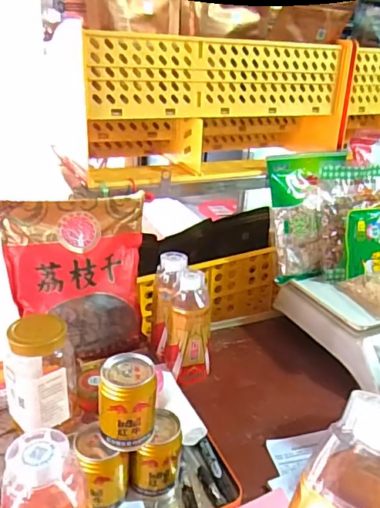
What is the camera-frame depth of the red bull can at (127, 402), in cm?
54.1
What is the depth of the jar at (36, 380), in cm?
63.3
